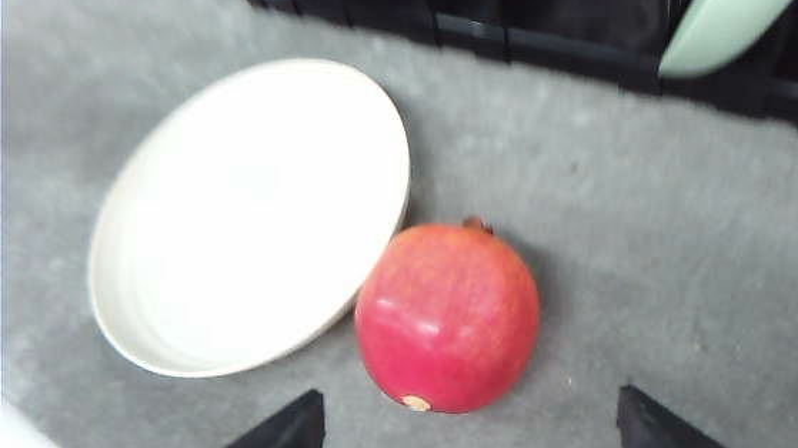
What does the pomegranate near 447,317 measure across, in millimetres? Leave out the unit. 74
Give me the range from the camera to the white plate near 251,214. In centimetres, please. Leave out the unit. 38.8
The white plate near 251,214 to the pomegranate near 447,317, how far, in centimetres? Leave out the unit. 19.8
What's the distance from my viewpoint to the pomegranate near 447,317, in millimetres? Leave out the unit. 240
